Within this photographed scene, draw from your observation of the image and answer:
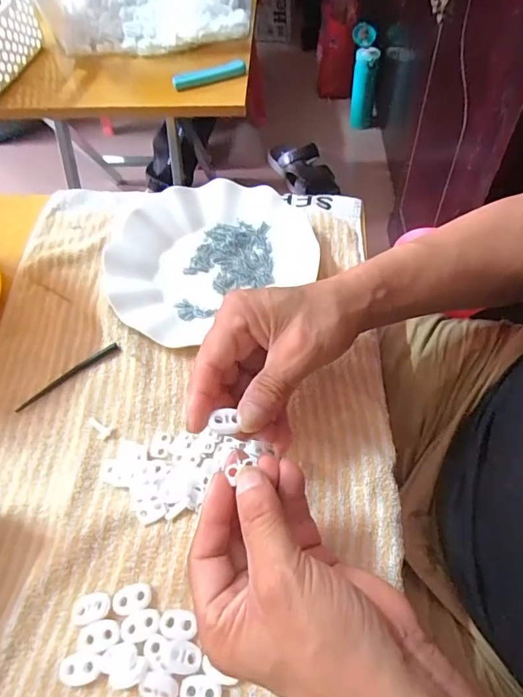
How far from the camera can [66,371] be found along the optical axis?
37.6cm

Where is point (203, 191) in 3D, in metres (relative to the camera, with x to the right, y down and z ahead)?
(-0.055, -0.156, 0.445)

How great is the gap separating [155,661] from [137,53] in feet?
2.296

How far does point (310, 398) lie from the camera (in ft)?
1.149

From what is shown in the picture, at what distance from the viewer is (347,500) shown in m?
0.312

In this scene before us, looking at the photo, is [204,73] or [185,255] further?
[204,73]

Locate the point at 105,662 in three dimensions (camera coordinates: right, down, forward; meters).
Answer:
(-0.086, 0.176, 0.274)

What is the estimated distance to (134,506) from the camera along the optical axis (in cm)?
32.0

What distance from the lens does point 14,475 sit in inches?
13.36

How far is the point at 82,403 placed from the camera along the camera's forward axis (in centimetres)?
36.5

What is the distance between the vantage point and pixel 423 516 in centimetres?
37.1

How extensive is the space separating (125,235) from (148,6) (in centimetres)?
46.4

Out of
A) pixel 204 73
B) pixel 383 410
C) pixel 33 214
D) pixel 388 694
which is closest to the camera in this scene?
pixel 388 694

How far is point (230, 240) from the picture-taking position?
42.3 centimetres

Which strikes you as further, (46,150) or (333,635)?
(46,150)

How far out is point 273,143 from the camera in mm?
1534

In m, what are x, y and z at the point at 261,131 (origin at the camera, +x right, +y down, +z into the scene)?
(0.006, -0.731, 1.493)

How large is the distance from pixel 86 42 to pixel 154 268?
0.419 m

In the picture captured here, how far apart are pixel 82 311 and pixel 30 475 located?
13.9 centimetres

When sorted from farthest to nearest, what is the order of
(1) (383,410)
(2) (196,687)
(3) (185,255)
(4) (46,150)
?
(4) (46,150)
(3) (185,255)
(1) (383,410)
(2) (196,687)

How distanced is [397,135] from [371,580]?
4.619 ft

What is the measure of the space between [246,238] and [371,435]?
0.711ft

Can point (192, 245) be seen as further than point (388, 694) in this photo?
Yes
